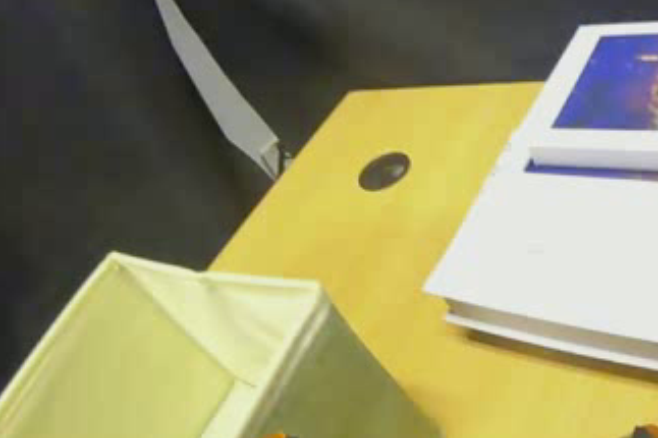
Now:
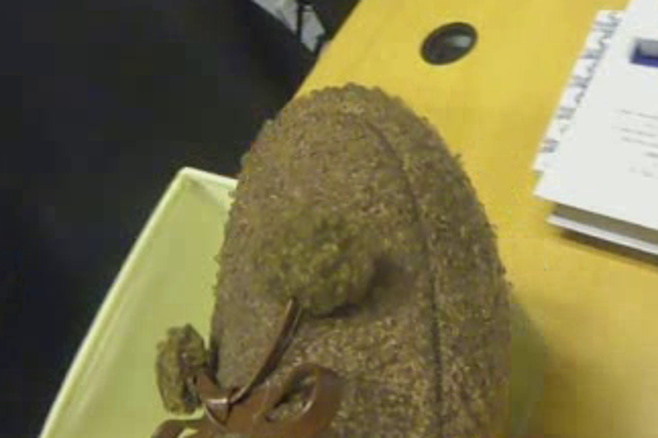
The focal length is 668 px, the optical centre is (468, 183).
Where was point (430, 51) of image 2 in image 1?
[368, 179]
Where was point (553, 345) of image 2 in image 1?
[446, 435]
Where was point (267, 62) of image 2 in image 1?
[237, 193]
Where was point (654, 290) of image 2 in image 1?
[547, 382]
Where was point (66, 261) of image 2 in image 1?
hidden
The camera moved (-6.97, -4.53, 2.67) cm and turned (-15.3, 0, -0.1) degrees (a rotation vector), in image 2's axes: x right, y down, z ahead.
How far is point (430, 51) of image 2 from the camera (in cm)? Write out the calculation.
In image 1: (368, 179)
Lens distortion: too large to triangulate
Estimated depth ≈ 64.7 cm
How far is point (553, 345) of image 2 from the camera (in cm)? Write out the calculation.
In image 1: (446, 435)
Lens distortion: too large to triangulate
Estimated depth ≈ 41.9 cm
